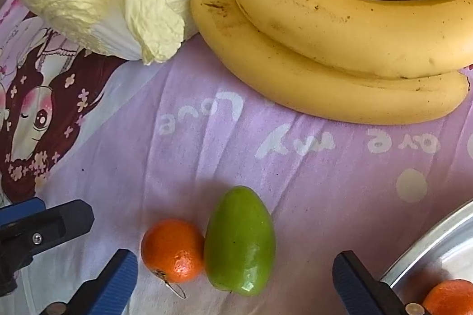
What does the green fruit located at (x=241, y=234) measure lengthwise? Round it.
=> 2 inches
